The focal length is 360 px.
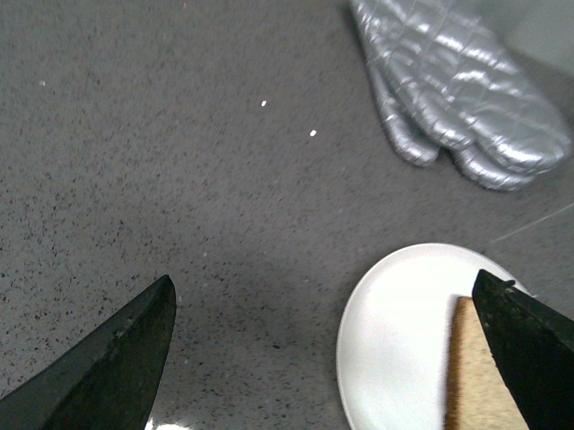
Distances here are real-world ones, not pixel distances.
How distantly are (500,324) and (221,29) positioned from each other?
372mm

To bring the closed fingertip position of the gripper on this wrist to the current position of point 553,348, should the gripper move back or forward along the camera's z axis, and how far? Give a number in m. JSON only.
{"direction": "back", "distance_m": 0.029}

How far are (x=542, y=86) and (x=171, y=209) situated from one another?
1.534 ft

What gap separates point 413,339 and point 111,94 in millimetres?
318

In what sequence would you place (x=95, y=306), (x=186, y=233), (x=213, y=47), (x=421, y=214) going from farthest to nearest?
(x=213, y=47) → (x=421, y=214) → (x=186, y=233) → (x=95, y=306)

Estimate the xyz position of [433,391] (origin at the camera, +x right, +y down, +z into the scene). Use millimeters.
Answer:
(107, 125, 258)

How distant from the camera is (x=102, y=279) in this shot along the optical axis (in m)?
0.242

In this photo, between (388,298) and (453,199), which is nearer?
(388,298)

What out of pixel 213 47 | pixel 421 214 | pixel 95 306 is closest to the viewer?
pixel 95 306

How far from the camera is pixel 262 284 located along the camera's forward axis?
266 mm

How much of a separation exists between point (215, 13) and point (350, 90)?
0.530ft

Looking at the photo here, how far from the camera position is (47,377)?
6.4 centimetres

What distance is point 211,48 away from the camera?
349mm

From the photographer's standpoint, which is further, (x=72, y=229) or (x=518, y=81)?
(x=518, y=81)

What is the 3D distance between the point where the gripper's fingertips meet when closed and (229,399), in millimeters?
169

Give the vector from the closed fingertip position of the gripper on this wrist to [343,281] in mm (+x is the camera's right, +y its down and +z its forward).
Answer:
(34, 30, 180)

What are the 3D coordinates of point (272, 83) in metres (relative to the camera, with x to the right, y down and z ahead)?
(-0.014, -0.133, 0.348)

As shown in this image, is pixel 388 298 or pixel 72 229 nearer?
pixel 72 229

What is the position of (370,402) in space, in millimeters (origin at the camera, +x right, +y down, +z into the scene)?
(58, 126, 245)

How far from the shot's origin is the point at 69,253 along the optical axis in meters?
0.244

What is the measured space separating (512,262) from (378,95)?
204 millimetres

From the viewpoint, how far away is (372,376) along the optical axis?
0.828 feet

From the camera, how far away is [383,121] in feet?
1.159

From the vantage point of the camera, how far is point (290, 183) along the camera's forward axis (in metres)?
0.306

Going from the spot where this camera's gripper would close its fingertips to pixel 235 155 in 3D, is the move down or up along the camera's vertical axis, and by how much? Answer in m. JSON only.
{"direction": "up", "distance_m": 0.074}

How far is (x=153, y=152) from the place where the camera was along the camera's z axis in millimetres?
290

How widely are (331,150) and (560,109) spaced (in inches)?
12.43
